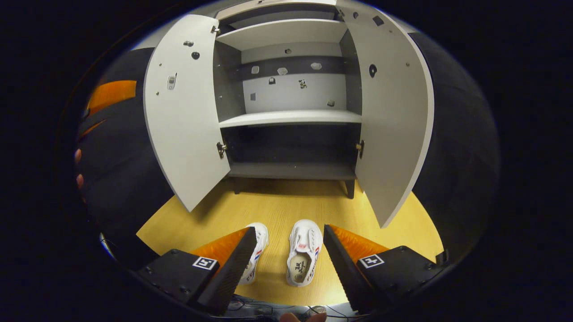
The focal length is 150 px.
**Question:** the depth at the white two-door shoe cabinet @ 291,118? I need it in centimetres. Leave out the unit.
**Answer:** 39

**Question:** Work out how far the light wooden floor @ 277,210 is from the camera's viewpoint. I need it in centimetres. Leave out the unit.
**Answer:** 49

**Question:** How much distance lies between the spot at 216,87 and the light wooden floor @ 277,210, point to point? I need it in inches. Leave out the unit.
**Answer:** 22

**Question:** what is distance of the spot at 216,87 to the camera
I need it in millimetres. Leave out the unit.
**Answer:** 396

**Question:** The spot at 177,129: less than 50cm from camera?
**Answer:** yes

